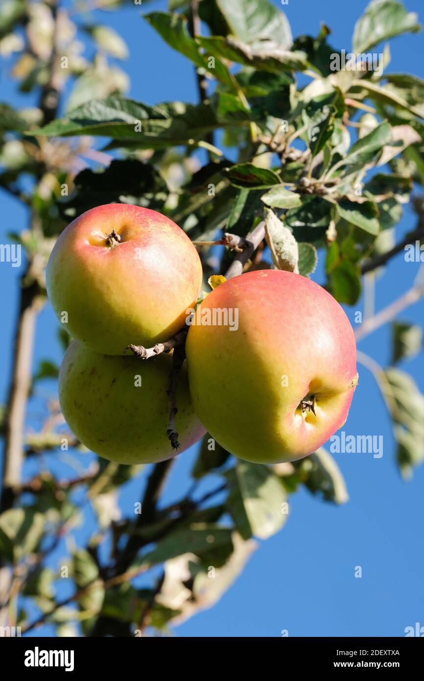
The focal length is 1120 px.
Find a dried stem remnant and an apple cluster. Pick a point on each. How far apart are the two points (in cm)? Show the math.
Dried stem remnant: at (160, 345), depth ≈ 43.3 cm
Apple cluster: at (223, 364), depth ≈ 42.9 cm
Gap across the image ≈ 2.5 cm
Depth gap = 43.3 - 42.9 = 0.4 cm
Distance = √(gap across the image² + depth gap²) = √(2.5² + 0.4²) = 2.5 cm
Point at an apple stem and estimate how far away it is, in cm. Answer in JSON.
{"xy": [173, 394], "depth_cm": 44.5}
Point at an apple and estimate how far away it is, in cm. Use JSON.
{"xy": [271, 366], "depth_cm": 42.8}
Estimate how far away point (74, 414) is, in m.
0.478
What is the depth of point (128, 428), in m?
0.466
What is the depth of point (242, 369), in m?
0.428
